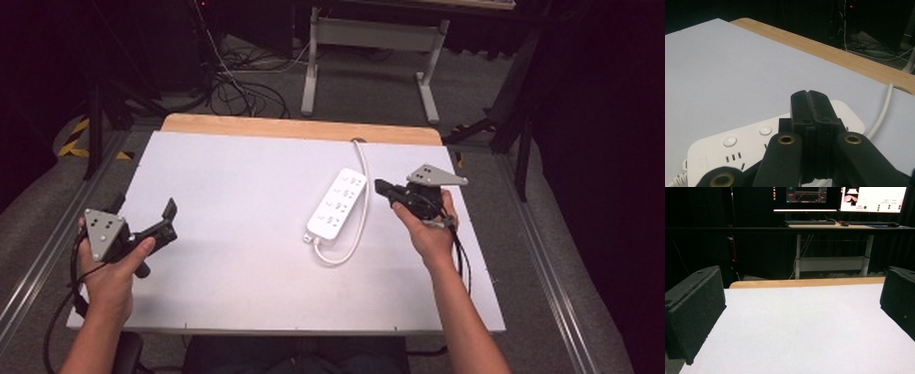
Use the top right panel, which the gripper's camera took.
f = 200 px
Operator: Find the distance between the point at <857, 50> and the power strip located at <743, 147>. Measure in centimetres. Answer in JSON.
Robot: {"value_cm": 200.7}
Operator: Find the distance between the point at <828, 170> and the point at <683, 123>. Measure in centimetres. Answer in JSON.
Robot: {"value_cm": 26.8}
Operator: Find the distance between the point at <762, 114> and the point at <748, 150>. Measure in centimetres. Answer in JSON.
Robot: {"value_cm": 8.9}
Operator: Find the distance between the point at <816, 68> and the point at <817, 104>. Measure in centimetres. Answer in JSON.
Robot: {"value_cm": 32.3}
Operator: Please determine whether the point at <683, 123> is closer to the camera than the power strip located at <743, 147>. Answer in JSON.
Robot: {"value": false}
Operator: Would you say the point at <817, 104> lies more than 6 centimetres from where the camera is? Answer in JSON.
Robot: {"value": true}
